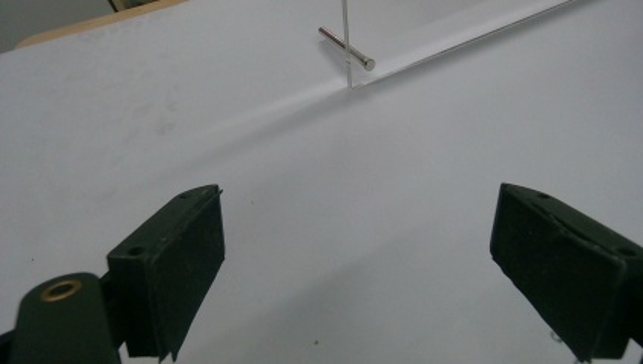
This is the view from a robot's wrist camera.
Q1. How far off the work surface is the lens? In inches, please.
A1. 5.7 inches

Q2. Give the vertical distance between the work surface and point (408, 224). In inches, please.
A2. 0.0 inches

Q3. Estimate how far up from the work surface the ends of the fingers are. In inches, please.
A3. 1.9 inches

